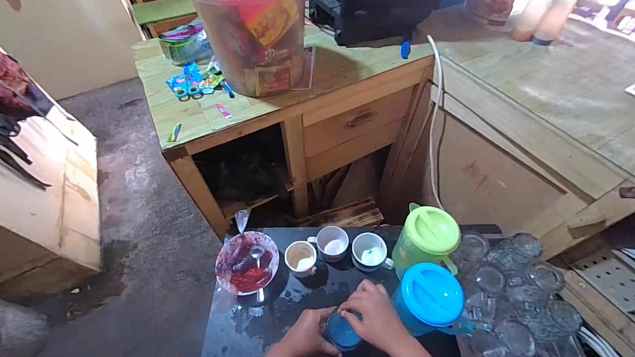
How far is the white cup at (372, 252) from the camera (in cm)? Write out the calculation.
Opposite edges: (352, 261), (393, 261)
Physical span ≈ 10.6 cm
Span in the image = 393 − 352 = 41 px
Focal length ≈ 270 px
Depth = focal length × physical span / span in the image = 270 × 10.6 / 41 = 69.8 cm
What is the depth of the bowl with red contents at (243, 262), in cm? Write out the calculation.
Opposite edges: (215, 263), (279, 263)
Physical span ≈ 16.6 cm
Span in the image = 279 − 215 = 64 px
Depth = focal length × physical span / span in the image = 270 × 16.6 / 64 = 70.0 cm
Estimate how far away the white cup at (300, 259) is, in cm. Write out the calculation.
Opposite edges: (300, 240), (300, 277)
Physical span ≈ 9.6 cm
Span in the image = 277 − 240 = 37 px
Depth = focal length × physical span / span in the image = 270 × 9.6 / 37 = 70.1 cm
